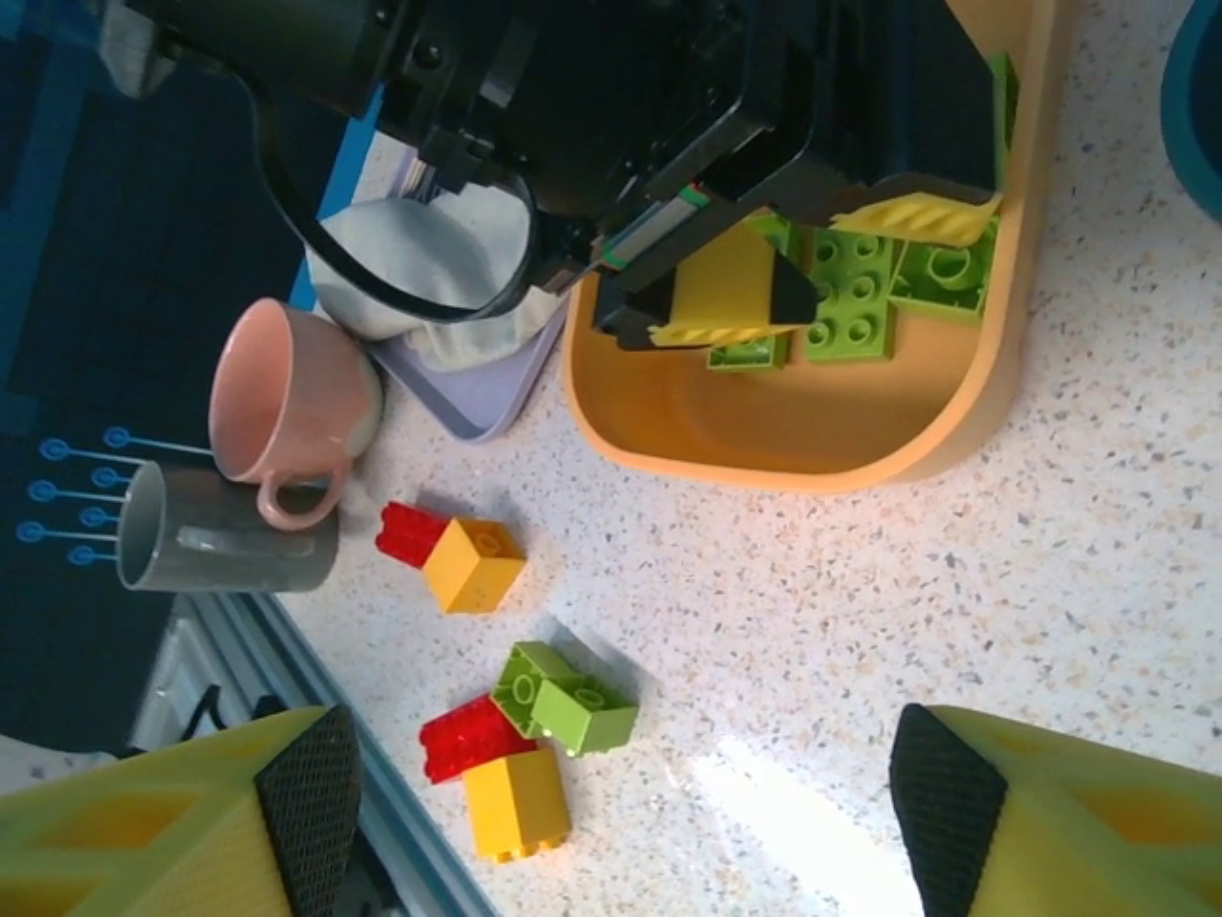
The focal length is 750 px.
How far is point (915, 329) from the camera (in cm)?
26.8
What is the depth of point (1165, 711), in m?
0.21
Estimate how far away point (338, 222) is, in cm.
47.8
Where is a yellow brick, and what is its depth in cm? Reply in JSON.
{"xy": [516, 793], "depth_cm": 32.9}
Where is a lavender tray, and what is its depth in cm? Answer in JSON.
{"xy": [478, 402], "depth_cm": 43.1}
